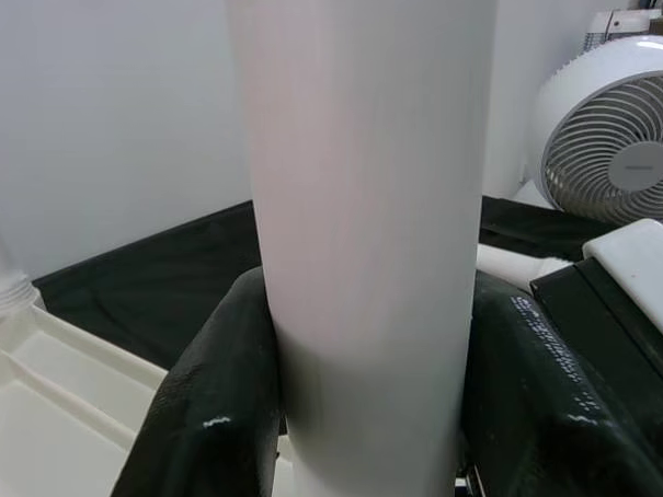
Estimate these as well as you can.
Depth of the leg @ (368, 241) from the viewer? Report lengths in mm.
The leg @ (368, 241) sits about 60 millimeters away.
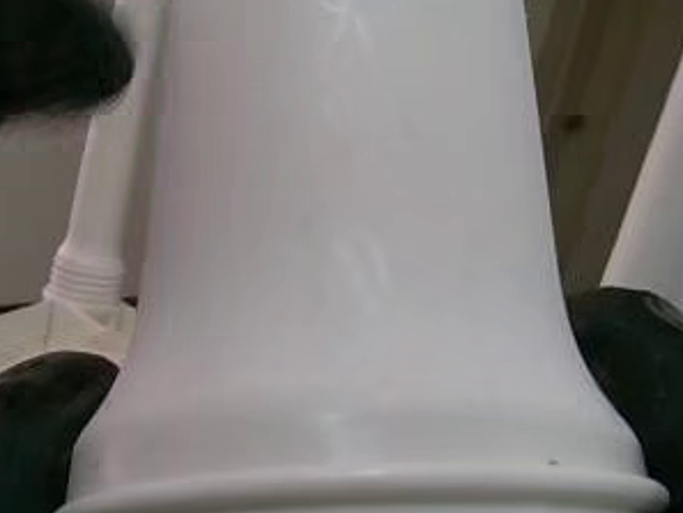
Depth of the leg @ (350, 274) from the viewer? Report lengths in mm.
The leg @ (350, 274) sits about 65 millimeters away.
